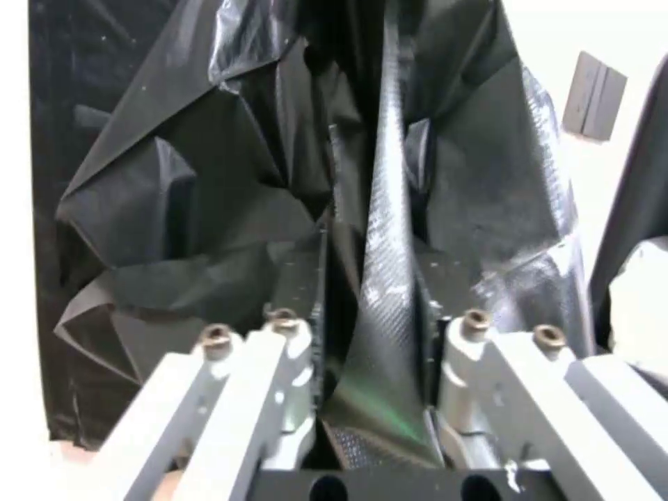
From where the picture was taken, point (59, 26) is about 178 millimetres away.
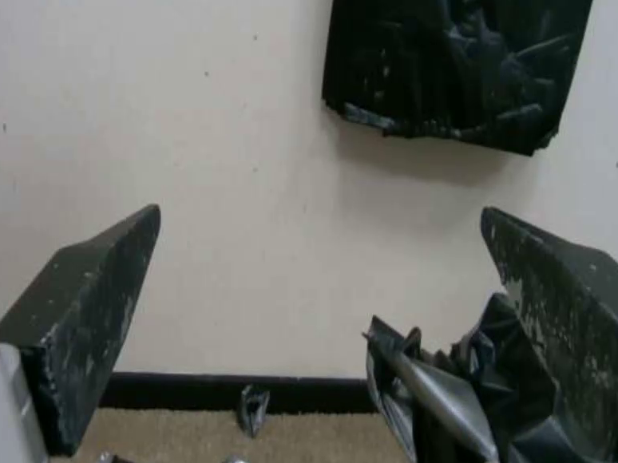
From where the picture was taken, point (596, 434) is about 81 millimetres away.
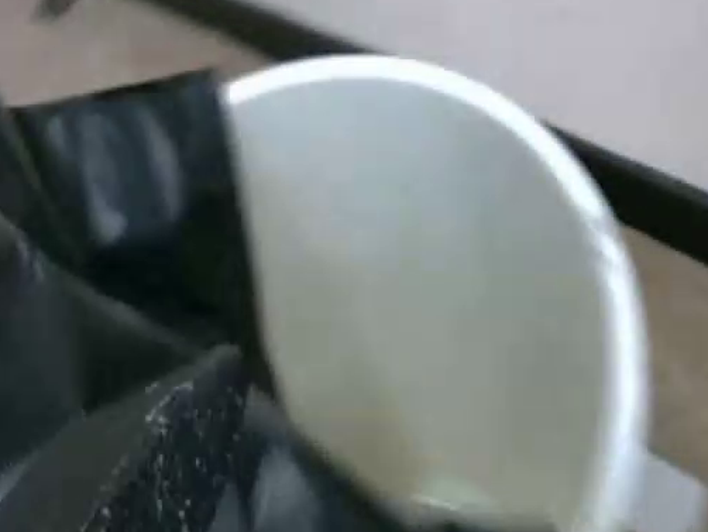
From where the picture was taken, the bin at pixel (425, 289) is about 375 millimetres away.
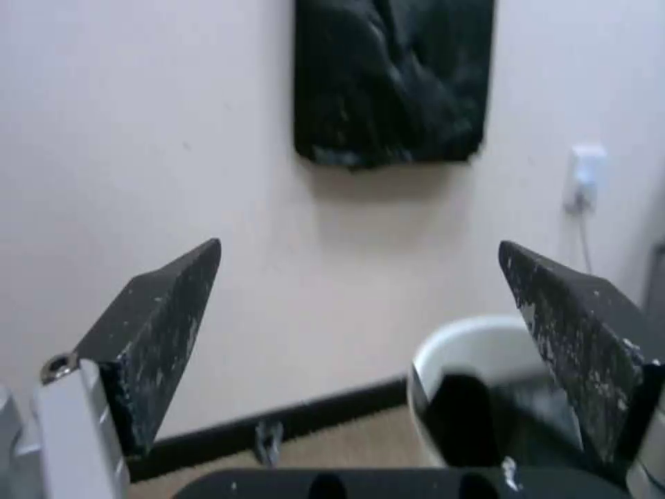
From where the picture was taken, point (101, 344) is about 74 millimetres away.
